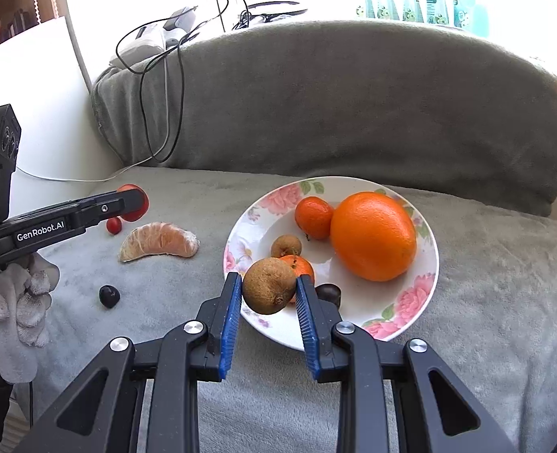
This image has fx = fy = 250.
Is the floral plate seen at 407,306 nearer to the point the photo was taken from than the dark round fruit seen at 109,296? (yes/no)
Yes
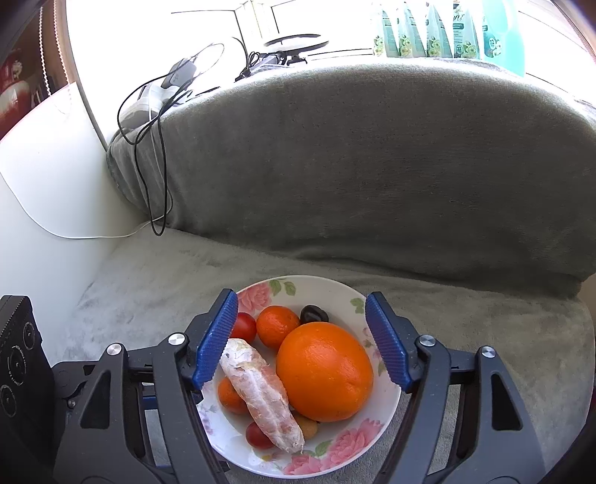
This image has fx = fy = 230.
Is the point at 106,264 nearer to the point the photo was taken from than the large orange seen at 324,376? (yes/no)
No
